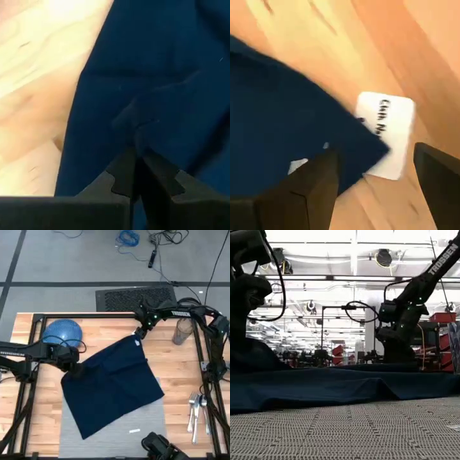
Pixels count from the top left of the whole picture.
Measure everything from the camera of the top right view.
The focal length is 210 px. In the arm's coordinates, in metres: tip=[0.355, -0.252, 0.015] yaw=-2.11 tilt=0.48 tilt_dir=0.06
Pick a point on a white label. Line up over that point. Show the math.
White label: at (388, 133)
Going straight down, the gripper lands at: (383, 148)
Offset right in the picture ~ 0.003 m
Offset up in the picture ~ 0.009 m
Picture right, in the arm's axes = (cos(yaw), sin(yaw)) = (cos(-2.11), sin(-2.11)) = (-0.513, -0.858)
Picture up, in the arm's axes = (-sin(yaw), cos(yaw)) = (0.858, -0.513)
Move = offset right * picture right + offset up * picture up = 0.003 * (-0.513, -0.858) + 0.009 * (0.858, -0.513) = (0.006, -0.007) m
New position = tip + move = (0.355, -0.252) + (0.006, -0.007) = (0.361, -0.259) m
Distance to move = sqrt(0.006**2 + (-0.007)**2) = 0.009 m
Lined up to begin with (within 0.02 m)? 0.009 < 0.02, so yes
